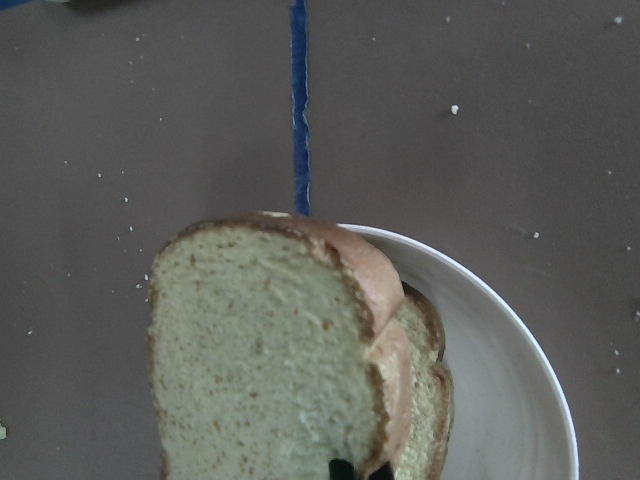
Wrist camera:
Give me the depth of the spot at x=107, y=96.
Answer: 28.9 centimeters
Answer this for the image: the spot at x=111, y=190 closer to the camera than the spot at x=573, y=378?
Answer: no
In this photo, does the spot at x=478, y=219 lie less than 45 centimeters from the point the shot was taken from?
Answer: yes
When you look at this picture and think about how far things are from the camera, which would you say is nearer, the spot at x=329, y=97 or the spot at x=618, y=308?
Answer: the spot at x=618, y=308
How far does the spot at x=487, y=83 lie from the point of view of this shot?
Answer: 20.0 centimeters
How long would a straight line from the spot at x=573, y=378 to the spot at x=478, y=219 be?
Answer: 7.9 centimeters
